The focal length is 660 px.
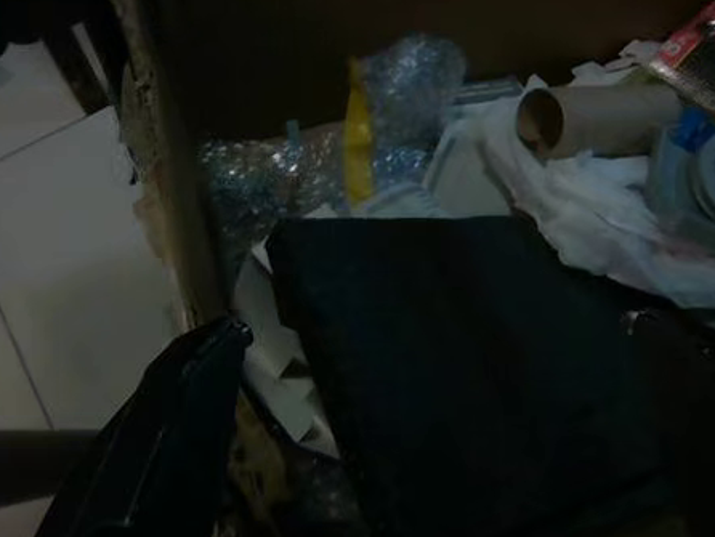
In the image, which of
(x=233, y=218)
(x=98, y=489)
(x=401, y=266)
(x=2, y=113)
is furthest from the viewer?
(x=2, y=113)

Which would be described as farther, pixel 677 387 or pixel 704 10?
pixel 704 10

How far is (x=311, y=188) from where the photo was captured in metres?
0.34

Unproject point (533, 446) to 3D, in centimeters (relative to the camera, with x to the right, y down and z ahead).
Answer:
(6.4, 6.5, 23.7)

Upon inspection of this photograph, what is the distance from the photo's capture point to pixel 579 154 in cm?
32.5

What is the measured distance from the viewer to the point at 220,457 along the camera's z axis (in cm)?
9.9

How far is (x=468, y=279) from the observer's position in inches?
11.09

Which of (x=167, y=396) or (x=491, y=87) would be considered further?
(x=491, y=87)

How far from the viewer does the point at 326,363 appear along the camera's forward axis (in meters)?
0.23

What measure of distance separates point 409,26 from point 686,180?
17.1 cm

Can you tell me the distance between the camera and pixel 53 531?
0.226 feet

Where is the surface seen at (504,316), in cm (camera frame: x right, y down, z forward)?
(6.3, 2.0, 27.6)

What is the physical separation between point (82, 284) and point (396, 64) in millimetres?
620

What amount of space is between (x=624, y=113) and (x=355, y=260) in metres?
0.18

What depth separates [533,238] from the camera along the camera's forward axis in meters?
0.32

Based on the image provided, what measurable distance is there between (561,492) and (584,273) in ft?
0.42

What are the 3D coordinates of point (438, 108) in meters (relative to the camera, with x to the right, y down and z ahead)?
(0.046, -0.090, 0.358)

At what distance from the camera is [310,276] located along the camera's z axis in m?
0.25

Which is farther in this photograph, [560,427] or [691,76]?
[691,76]

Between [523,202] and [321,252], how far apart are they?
129 millimetres

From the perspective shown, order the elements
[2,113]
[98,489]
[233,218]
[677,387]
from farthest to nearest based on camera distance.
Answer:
[2,113] > [233,218] > [677,387] > [98,489]

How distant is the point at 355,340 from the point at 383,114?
0.16 meters

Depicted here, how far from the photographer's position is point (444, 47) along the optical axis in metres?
0.35
